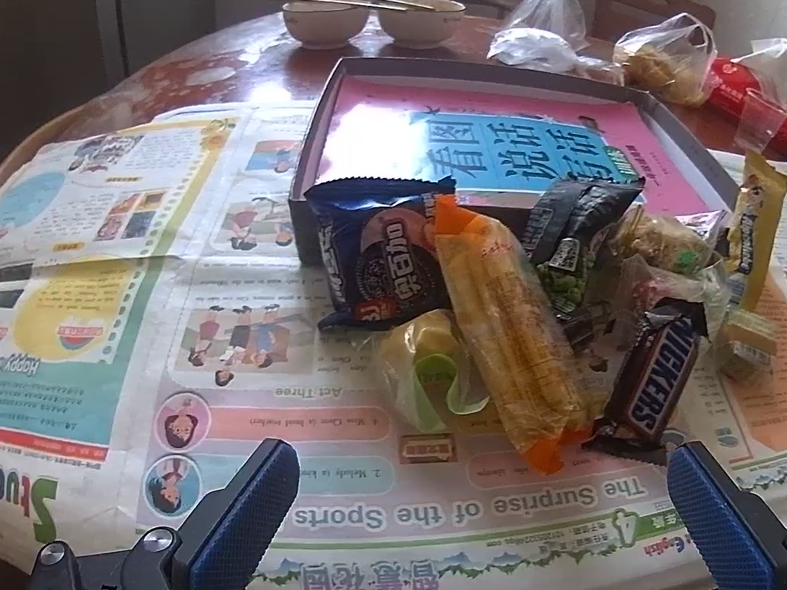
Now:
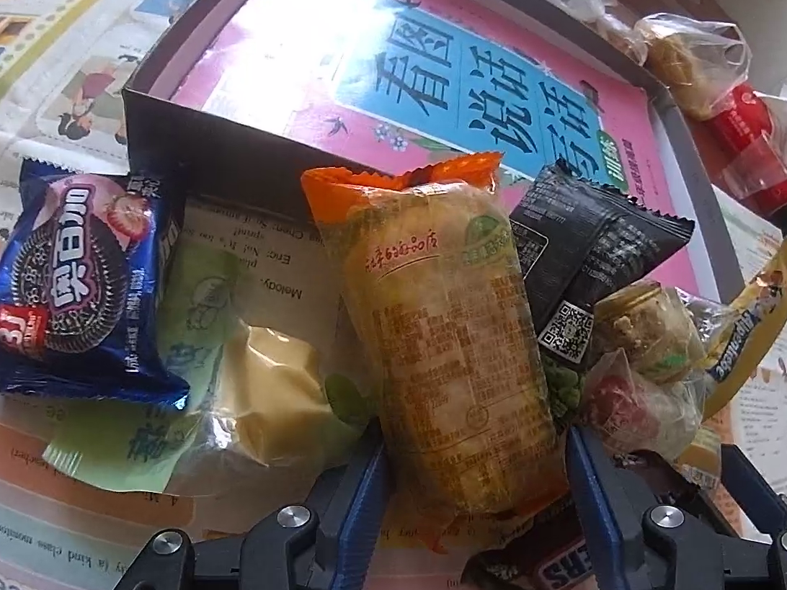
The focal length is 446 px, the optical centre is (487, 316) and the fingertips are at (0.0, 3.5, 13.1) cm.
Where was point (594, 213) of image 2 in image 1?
[577, 189]
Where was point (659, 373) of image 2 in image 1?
[682, 271]
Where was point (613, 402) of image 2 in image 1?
[649, 293]
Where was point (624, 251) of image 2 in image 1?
[593, 202]
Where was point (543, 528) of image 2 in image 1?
[620, 384]
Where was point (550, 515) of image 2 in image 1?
[621, 370]
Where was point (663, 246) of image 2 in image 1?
[622, 193]
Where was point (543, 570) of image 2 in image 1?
[631, 413]
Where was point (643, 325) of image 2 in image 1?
[650, 240]
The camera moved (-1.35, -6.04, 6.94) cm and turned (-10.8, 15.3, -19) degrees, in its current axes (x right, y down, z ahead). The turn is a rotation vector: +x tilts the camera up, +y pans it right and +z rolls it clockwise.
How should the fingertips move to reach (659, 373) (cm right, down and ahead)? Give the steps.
Match in image 1: (682, 271)
Lens distortion: small
With the camera's turn undone = (682, 271) rotated by (10.8, -15.3, 19) degrees = (574, 236)
Shift in y = 236 - 373 = -137 px
Pixels from centre = 236 - 316 = -80 px
Depth = (focal length * move down - pixels from centre * move ahead) / shift = (446 * (-6.04) - (-80) * 6.94) / (-137) = (-2693.84 - (-555.2)) / (-137) = -2138.64 / (-137) = 15.6 cm
Right of the camera ≈ 6.4 cm
Down from the camera ≈ 2.1 cm
From the fingertips = (right, down, depth) - fingertips = (6.4, 2.1, 15.6) - (0.0, 3.5, 13.1) = (6.4, -1.4, 2.5) cm
Between the fingers? no
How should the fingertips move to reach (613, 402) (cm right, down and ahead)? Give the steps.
Match in image 1: (649, 293)
Lens distortion: small
With the camera's turn undone = (649, 293) rotated by (10.8, -15.3, 19) degrees = (539, 245)
Shift in y = 245 - 402 = -157 px
Pixels from centre = 245 - 316 = -71 px
Depth = (focal length * move down - pixels from centre * move ahead) / shift = (446 * (-6.04) - (-71) * 6.94) / (-157) = (-2693.84 - (-492.74)) / (-157) = -2201.1 / (-157) = 14.0 cm
Right of the camera ≈ 4.1 cm
Down from the camera ≈ 2.8 cm
From the fingertips = (right, down, depth) - fingertips = (4.1, 2.8, 14.0) - (0.0, 3.5, 13.1) = (4.1, -0.7, 0.9) cm
Between the fingers? maybe
